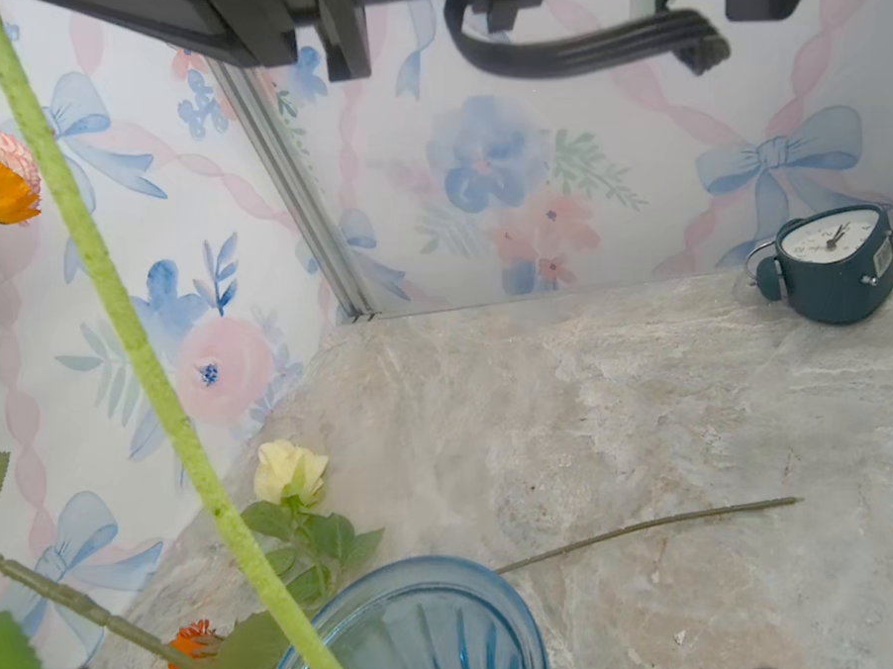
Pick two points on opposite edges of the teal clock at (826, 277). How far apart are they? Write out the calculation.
True span ~ 9.2 cm
Edge pixels: (811, 217), (839, 323)
Span in pixels = sqrt((839 - 811)**2 + (323 - 217)**2) = 110 px
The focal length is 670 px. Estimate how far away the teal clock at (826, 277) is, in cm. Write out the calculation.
Depth = focal length * true span / span in pixels = 670 * 9.2 / 110 = 56.0 cm
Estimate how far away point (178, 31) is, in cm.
16.2
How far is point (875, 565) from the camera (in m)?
0.38
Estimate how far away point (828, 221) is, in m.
0.56
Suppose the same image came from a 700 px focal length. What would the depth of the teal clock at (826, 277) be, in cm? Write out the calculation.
Depth = focal length * true span / span in pixels = 700 * 9.2 / 110 = 58.5 cm
